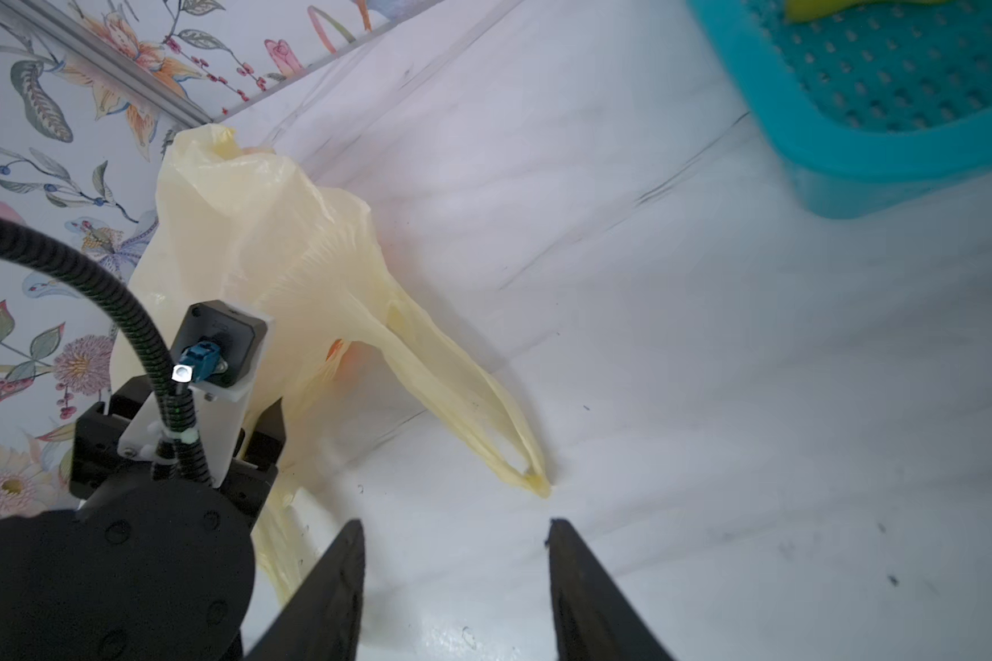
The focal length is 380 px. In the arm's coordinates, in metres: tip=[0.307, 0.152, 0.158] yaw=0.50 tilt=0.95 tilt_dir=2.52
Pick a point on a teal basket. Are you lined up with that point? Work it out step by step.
Teal basket: pixel (879, 91)
Spot straight below the gripper: (591, 511)
Error right in the picture ~ 0.162 m
Error up in the picture ~ 0.185 m
Picture right, in the arm's axes = (cos(yaw), sin(yaw)) = (cos(0.50), sin(0.50)) = (0.878, 0.479)
Picture up, in the arm's axes = (-sin(yaw), cos(yaw)) = (-0.479, 0.878)
Move = error right * picture right + error up * picture up = 0.162 * (0.878, 0.479) + 0.185 * (-0.479, 0.878) = (0.054, 0.240) m
Target = tip + move = (0.307, 0.152) + (0.054, 0.240) = (0.361, 0.392) m
Distance to move = sqrt(0.054**2 + 0.240**2) = 0.246 m
Lined up (within 0.02 m)? 0.246 >= 0.02, so no
